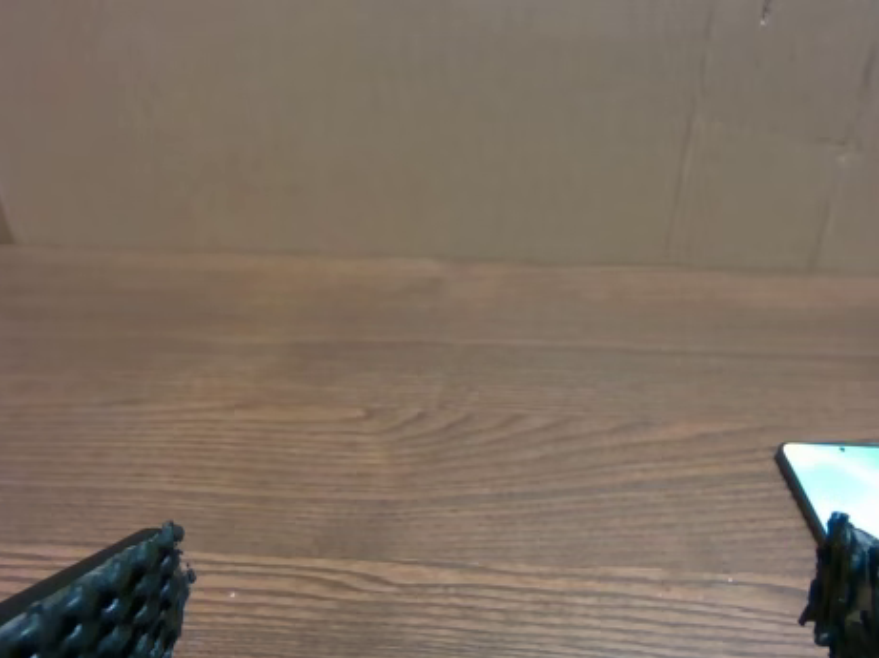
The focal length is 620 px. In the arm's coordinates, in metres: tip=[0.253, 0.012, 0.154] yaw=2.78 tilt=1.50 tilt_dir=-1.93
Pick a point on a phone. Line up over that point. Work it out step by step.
Phone: at (866, 483)
Where the gripper would land: below the image
Gap right in the image ≈ 0.218 m
Gap up in the image ≈ 0.190 m
Image right, in the arm's axes = (cos(yaw), sin(yaw)) = (cos(2.78), sin(2.78)) = (-0.935, 0.354)
Image up, in the arm's axes = (-sin(yaw), cos(yaw)) = (-0.354, -0.935)
Move = gap right × image right + gap up × image up = 0.218 × (-0.935, 0.354) + 0.190 × (-0.354, -0.935) = (-0.271, -0.100) m
Goal = tip + move = (0.253, 0.012) + (-0.271, -0.100) = (-0.018, -0.088) m
Distance to move = √((-0.271)² + (-0.100)²) = 0.289 m
Already lined up (within 0.02 m)? 0.289 ≥ 0.02, so no
